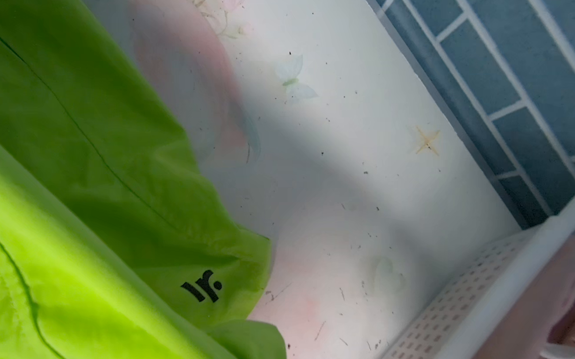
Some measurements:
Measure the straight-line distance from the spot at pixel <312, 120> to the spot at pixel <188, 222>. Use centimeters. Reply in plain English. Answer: It's about 15.2 cm.
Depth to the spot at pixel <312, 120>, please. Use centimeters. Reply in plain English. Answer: About 30.0 cm from the camera.
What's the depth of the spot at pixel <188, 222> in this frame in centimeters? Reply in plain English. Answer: Roughly 21.4 cm from the viewpoint.
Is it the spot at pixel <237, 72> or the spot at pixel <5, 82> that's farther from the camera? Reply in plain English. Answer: The spot at pixel <237, 72>.
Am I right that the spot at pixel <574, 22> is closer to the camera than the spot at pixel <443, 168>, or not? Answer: Yes.
